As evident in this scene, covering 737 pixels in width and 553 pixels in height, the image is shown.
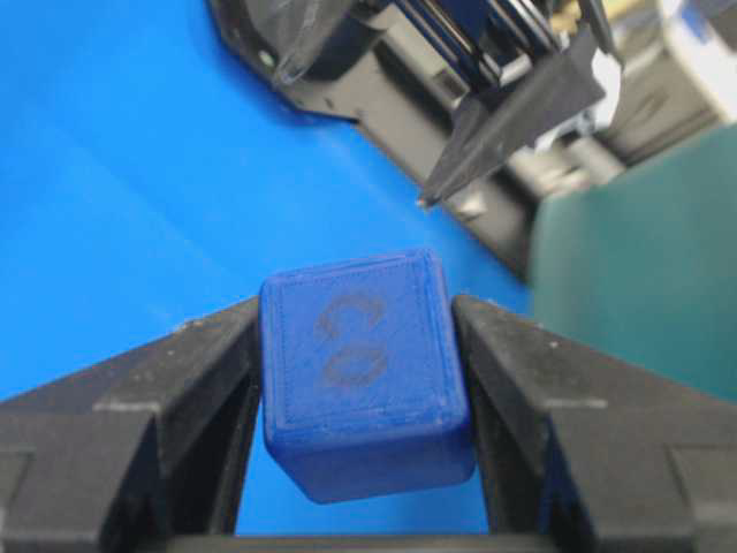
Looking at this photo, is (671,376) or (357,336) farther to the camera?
(671,376)

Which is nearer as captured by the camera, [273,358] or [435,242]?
[273,358]

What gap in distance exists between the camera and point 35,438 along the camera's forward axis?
82mm

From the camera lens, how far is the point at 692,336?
2.023ft

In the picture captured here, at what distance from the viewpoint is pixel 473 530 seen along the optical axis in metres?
0.59

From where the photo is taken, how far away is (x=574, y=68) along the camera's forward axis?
299 mm

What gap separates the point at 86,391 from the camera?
97 millimetres

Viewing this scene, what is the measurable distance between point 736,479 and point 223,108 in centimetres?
56.7

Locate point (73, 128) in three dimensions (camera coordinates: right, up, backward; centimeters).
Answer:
(-19.1, 10.3, -49.1)

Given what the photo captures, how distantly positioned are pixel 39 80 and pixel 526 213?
564 millimetres

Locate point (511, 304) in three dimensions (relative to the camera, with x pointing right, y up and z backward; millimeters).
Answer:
(152, -19, -773)

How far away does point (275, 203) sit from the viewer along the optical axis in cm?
59.9

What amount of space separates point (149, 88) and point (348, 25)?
0.593ft

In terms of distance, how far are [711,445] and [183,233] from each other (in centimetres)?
47.5

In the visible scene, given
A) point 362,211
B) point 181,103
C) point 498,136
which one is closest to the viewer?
point 498,136

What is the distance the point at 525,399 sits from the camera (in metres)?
0.10

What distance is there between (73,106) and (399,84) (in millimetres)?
386

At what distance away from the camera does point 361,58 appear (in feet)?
2.28

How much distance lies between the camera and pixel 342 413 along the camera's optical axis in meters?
0.13

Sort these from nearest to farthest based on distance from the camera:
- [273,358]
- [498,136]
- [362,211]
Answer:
1. [273,358]
2. [498,136]
3. [362,211]

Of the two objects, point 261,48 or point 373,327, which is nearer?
point 373,327

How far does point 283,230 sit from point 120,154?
0.14m

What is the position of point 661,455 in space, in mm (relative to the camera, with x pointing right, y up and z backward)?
(32, -18, -80)
